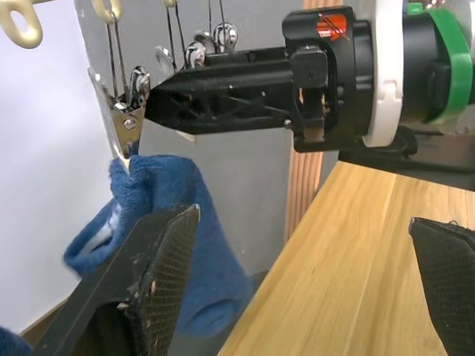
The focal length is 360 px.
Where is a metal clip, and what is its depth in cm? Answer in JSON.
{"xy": [126, 106], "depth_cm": 14.5}
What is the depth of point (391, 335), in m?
0.320
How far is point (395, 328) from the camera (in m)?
0.326
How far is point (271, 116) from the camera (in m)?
0.151
